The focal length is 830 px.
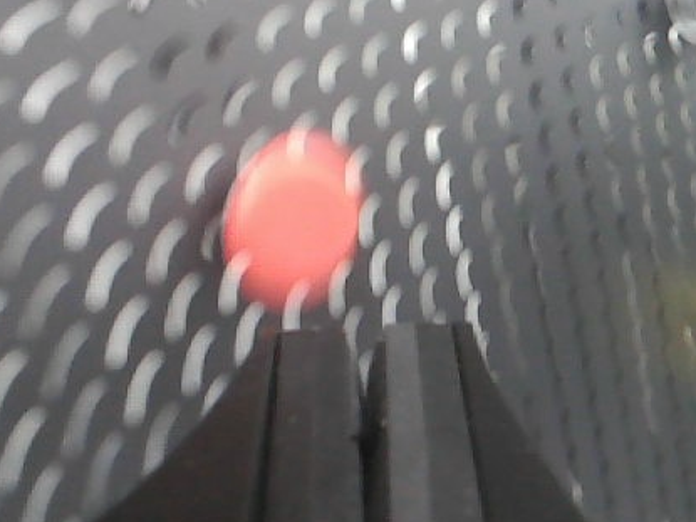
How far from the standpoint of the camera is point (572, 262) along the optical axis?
0.302 m

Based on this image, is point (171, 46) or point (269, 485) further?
point (171, 46)

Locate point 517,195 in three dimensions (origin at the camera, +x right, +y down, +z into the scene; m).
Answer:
(0.058, -0.022, 0.282)

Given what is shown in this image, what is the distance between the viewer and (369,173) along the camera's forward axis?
0.248 meters

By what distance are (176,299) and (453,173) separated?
0.321 ft

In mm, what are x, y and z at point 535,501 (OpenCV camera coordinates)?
(18, 22, 80)

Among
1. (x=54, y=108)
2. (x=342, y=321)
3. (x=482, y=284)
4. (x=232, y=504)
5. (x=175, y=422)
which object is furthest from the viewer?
(x=482, y=284)

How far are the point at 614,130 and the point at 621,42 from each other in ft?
0.107

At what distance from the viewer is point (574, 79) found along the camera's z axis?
0.290m

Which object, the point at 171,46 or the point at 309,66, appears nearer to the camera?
the point at 171,46

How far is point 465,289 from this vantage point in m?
0.275

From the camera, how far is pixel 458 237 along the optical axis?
0.271 metres

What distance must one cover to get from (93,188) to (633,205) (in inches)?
8.05

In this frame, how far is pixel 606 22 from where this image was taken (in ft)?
0.967

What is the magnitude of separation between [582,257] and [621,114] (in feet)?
0.183

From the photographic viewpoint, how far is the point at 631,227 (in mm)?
317

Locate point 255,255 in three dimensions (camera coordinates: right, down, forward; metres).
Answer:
(-0.023, -0.001, 0.206)

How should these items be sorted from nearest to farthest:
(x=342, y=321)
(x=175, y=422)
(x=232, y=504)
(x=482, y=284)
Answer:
(x=232, y=504) < (x=175, y=422) < (x=342, y=321) < (x=482, y=284)

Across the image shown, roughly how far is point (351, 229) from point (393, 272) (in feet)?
0.143

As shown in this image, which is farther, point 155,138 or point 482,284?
point 482,284

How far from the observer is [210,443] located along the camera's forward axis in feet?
0.281

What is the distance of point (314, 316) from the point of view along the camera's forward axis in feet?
0.805
